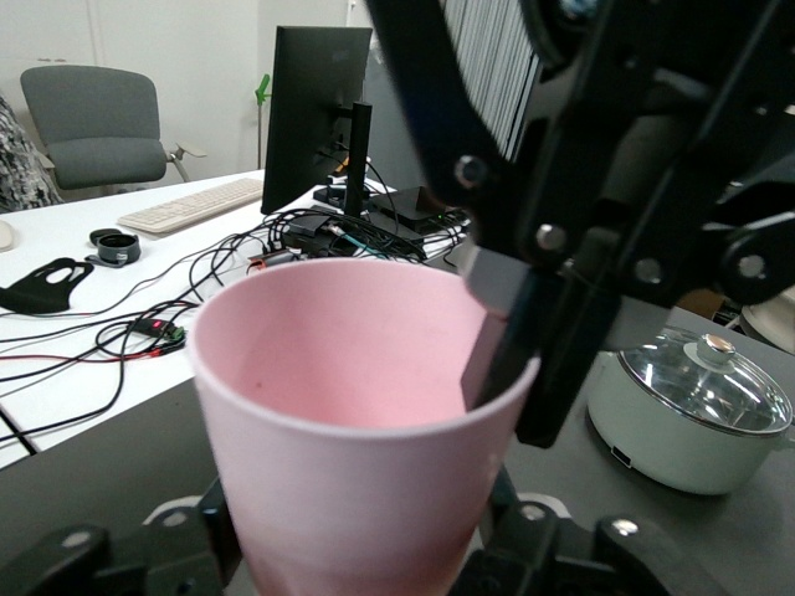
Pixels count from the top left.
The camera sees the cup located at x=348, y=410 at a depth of 15 centimeters.
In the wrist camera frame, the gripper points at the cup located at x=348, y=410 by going up.
